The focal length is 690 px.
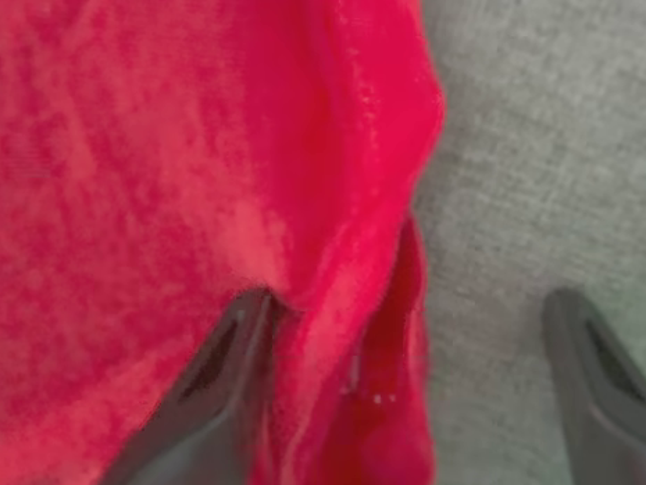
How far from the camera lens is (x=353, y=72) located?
0.094m

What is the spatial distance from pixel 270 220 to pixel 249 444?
3.1cm

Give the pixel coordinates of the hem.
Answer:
(357, 431)

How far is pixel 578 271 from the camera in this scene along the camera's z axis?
88 millimetres

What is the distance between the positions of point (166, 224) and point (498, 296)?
0.161 ft

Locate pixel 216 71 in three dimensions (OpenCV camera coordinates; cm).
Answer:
(-1.5, -2.5, 10.1)

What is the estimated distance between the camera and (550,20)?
3.56 inches

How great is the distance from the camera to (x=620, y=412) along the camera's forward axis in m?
0.076

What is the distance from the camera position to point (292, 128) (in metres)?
0.098

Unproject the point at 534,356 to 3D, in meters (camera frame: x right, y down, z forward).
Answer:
(0.029, 0.015, 0.090)

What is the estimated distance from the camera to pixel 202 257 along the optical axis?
0.335ft

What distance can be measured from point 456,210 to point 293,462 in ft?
0.136

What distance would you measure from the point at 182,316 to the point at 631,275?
0.064 metres

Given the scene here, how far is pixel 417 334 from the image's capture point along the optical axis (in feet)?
0.304

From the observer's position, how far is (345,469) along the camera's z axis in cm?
9.4
